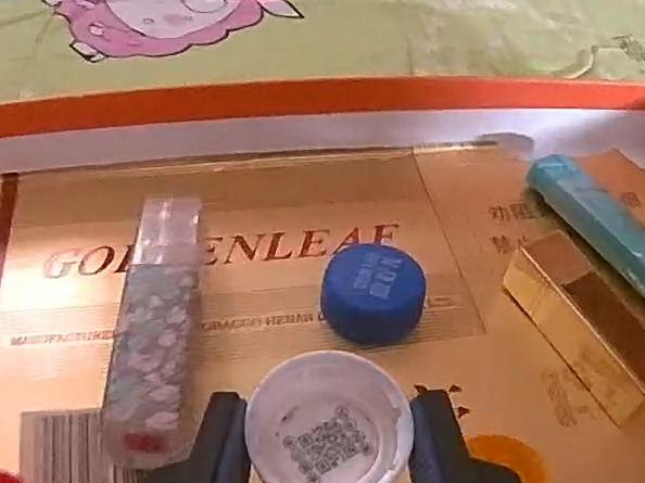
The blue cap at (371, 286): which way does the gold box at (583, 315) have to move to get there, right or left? left
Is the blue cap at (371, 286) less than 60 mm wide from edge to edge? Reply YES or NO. YES
